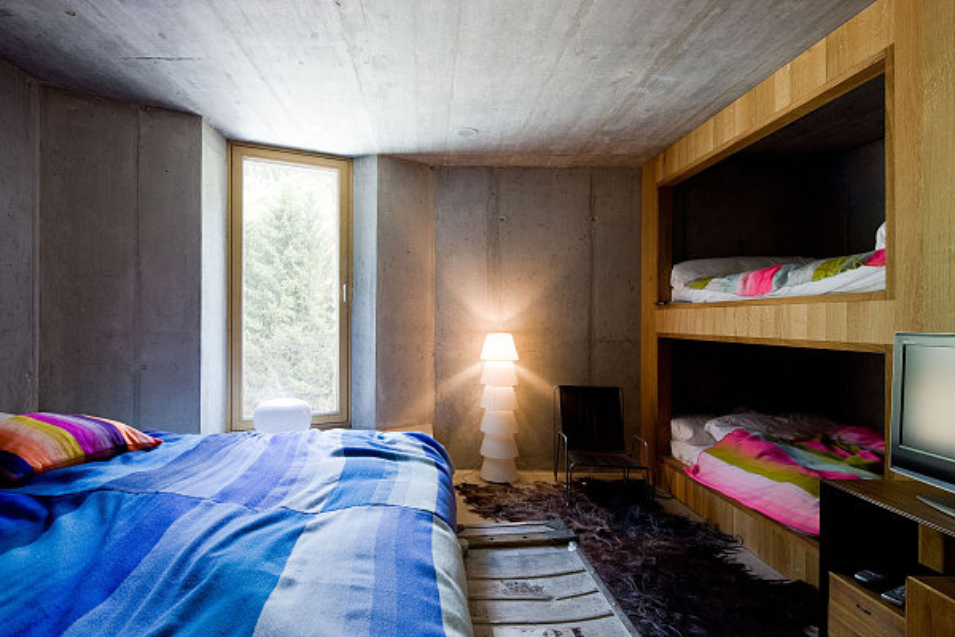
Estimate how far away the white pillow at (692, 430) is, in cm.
374.2
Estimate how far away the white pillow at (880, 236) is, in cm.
207.9
